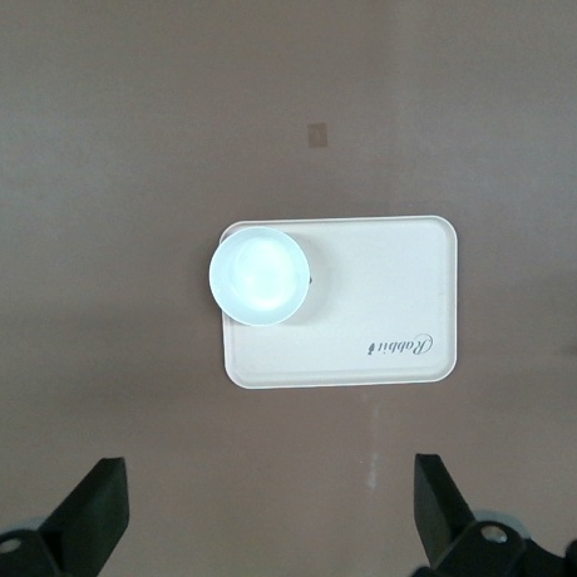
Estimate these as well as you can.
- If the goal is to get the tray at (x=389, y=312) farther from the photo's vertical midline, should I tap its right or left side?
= left
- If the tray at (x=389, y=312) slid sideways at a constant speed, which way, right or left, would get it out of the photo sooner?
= right
